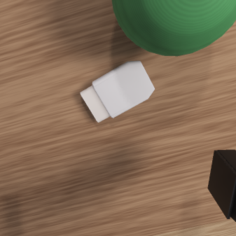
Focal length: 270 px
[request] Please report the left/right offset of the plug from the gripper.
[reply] right by 0.5in
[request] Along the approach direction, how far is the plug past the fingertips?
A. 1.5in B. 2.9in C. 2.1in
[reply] A
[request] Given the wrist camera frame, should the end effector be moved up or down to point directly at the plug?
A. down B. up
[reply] B
